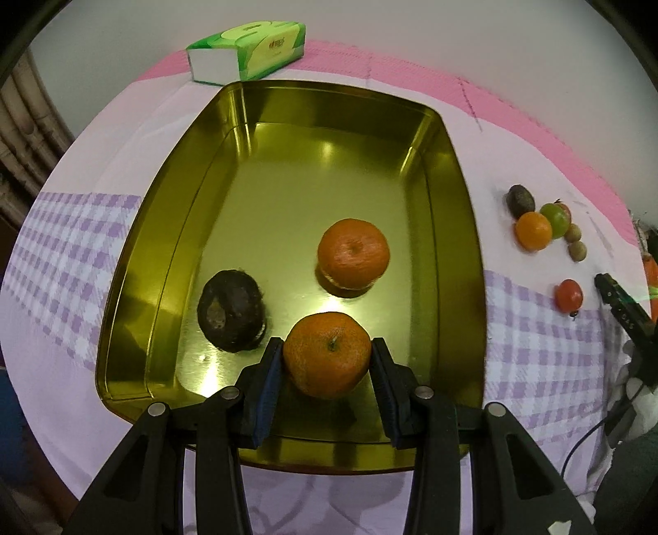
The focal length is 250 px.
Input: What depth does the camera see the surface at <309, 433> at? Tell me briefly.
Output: Somewhere near 4.6 in.
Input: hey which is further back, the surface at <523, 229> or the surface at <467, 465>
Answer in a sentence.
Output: The surface at <523, 229> is deeper.
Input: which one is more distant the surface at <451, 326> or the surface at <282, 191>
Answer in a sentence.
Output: The surface at <282, 191> is further away.
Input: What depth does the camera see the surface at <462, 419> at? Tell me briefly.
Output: Depth: 2.6 in.
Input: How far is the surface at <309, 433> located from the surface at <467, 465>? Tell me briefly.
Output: Around 4.2 in.
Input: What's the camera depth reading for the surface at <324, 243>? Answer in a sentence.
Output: That's 5.1 in.
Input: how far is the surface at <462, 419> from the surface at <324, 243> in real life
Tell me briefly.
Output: About 4.0 in apart.
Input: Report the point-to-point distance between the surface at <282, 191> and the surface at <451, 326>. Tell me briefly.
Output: Close to 5.4 in.
